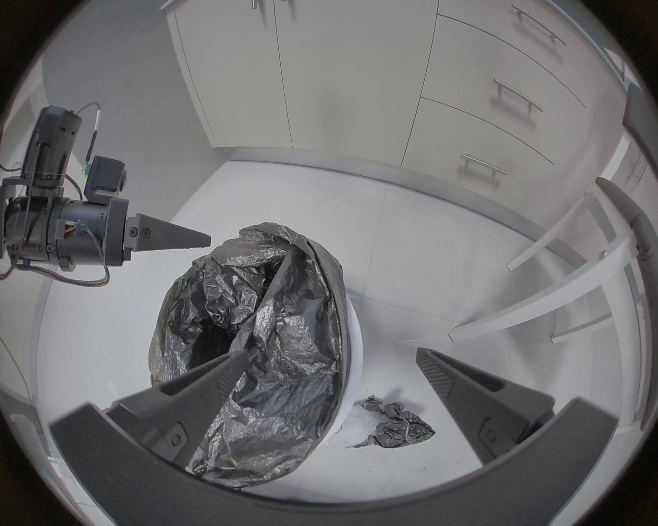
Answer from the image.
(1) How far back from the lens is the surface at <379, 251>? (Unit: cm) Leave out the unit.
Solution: 48.7
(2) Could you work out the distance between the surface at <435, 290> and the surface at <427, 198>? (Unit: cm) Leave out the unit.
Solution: 37.3
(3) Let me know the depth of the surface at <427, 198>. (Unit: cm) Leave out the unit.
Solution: 59.7
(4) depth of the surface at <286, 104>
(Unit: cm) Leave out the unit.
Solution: 41.9
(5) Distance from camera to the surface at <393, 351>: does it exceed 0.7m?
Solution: no
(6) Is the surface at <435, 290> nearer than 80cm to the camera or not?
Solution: yes
